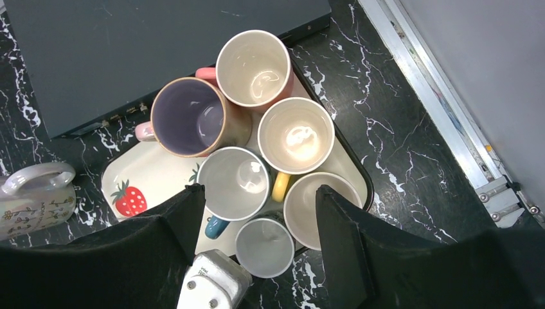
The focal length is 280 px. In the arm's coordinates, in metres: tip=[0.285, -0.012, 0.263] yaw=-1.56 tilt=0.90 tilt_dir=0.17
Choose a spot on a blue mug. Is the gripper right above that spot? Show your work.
Blue mug: at (235, 176)
Going straight down, the gripper lands at: (289, 175)
Error right in the picture ≈ -0.088 m
Error up in the picture ≈ -0.006 m
Picture right, in the arm's axes = (cos(yaw), sin(yaw)) = (cos(-1.56), sin(-1.56)) = (0.011, -1.000)
Picture up, in the arm's axes = (-sin(yaw), cos(yaw)) = (1.000, 0.011)
Move = error right × picture right + error up × picture up = -0.088 × (0.011, -1.000) + (-0.006) × (1.000, 0.011) = (-0.007, 0.088) m
New position = tip + move = (0.285, -0.012) + (-0.007, 0.088) = (0.278, 0.076) m
Distance to move = √((-0.007)² + 0.088²) = 0.088 m
Lined up (within 0.02 m)? 0.088 ≥ 0.02, so no
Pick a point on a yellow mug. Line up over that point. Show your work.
Yellow mug: at (295, 131)
Going straight down, the gripper lands at: (289, 175)
Error right in the picture ≈ -0.003 m
Error up in the picture ≈ 0.056 m
Picture right, in the arm's axes = (cos(yaw), sin(yaw)) = (cos(-1.56), sin(-1.56)) = (0.011, -1.000)
Picture up, in the arm's axes = (-sin(yaw), cos(yaw)) = (1.000, 0.011)
Move = error right × picture right + error up × picture up = -0.003 × (0.011, -1.000) + 0.056 × (1.000, 0.011) = (0.056, 0.004) m
New position = tip + move = (0.285, -0.012) + (0.056, 0.004) = (0.341, -0.008) m
Distance to move = √(0.056² + 0.004²) = 0.056 m
Lined up before the move (within 0.02 m)? 0.056 ≥ 0.02, so no
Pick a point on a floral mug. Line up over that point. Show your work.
Floral mug: at (36, 192)
Going straight down, the gripper lands at: (289, 175)
Error right in the picture ≈ -0.368 m
Error up in the picture ≈ -0.029 m
Picture right, in the arm's axes = (cos(yaw), sin(yaw)) = (cos(-1.56), sin(-1.56)) = (0.011, -1.000)
Picture up, in the arm's axes = (-sin(yaw), cos(yaw)) = (1.000, 0.011)
Move = error right × picture right + error up × picture up = -0.368 × (0.011, -1.000) + (-0.029) × (1.000, 0.011) = (-0.033, 0.368) m
New position = tip + move = (0.285, -0.012) + (-0.033, 0.368) = (0.252, 0.356) m
Distance to move = √((-0.033)² + 0.368²) = 0.369 m
Lined up before the move (within 0.02 m)? 0.369 ≥ 0.02, so no
